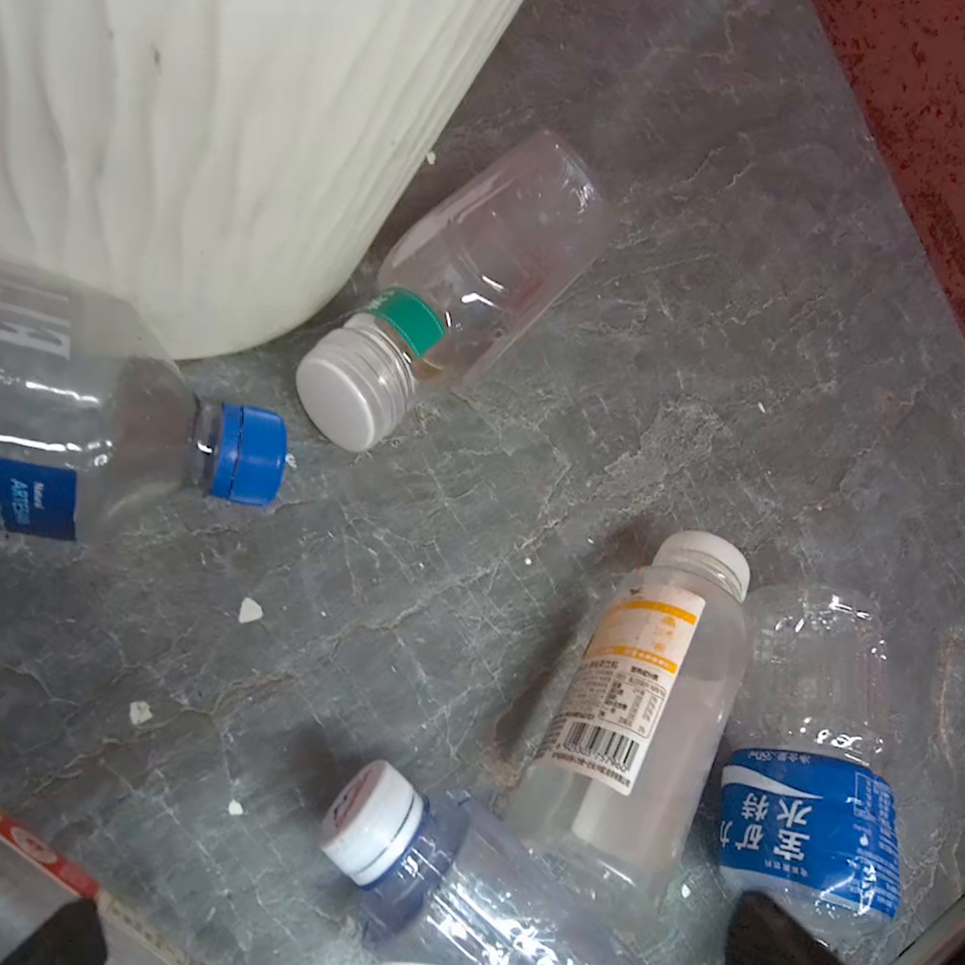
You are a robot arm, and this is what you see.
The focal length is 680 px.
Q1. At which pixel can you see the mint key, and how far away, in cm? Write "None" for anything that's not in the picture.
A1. None

